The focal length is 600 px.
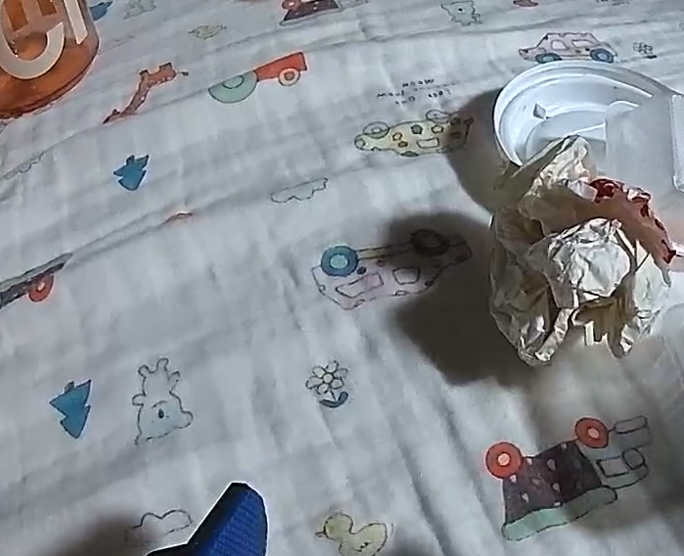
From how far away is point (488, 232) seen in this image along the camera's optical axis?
0.214m

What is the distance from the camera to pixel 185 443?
6.90 inches

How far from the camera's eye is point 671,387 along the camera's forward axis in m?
0.173

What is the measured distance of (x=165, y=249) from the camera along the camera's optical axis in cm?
21.9

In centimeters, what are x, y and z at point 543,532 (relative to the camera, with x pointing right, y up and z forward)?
(5.4, -7.1, 15.1)

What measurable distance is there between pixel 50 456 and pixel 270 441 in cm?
7.6

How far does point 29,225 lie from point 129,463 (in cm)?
12.0

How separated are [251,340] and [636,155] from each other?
0.142 metres

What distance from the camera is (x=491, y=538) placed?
15.1 cm

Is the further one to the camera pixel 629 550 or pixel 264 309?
pixel 264 309

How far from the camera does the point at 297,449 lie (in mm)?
172

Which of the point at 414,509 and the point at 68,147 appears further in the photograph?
the point at 68,147

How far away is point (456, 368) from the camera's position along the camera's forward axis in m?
0.184

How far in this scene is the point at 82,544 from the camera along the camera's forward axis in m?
0.158

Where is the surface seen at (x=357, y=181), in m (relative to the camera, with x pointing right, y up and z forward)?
(0.005, 0.037, 0.232)

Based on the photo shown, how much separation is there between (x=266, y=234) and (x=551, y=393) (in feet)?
0.375

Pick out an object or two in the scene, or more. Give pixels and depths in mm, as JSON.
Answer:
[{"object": "crumpled paper ball", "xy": [573, 260], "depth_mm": 148}]
